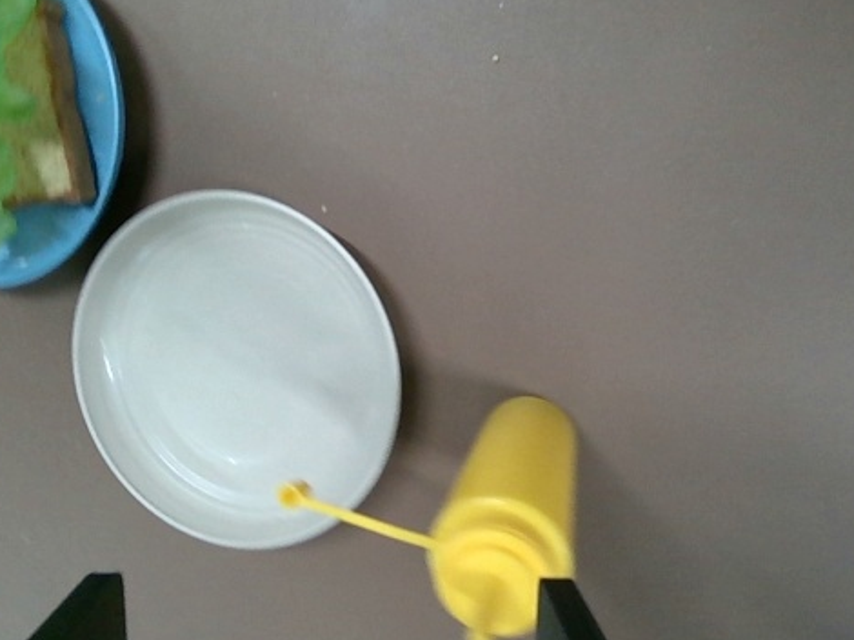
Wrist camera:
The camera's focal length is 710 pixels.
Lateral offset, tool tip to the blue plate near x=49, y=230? Left: 186 mm.
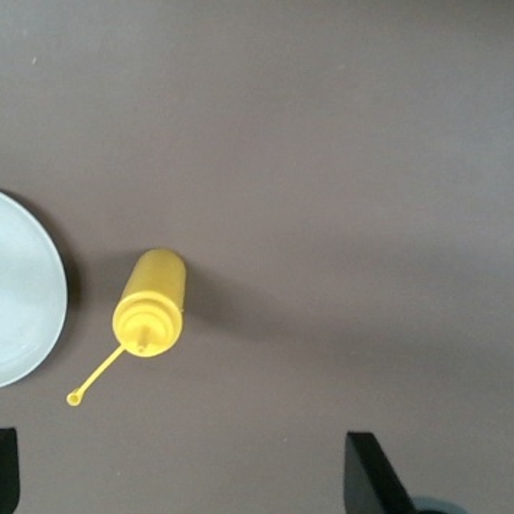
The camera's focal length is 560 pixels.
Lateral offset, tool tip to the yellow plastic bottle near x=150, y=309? Left: 36 mm.
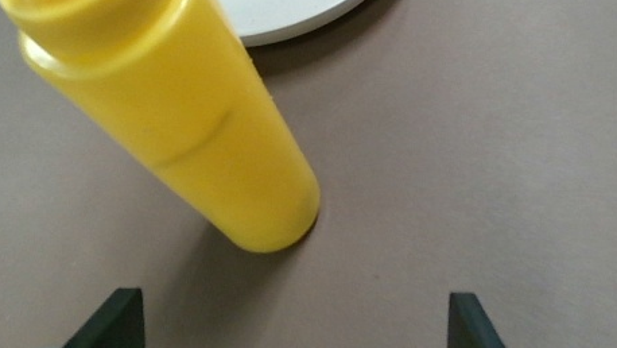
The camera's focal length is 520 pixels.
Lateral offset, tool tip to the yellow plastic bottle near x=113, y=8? Left: 35 mm.
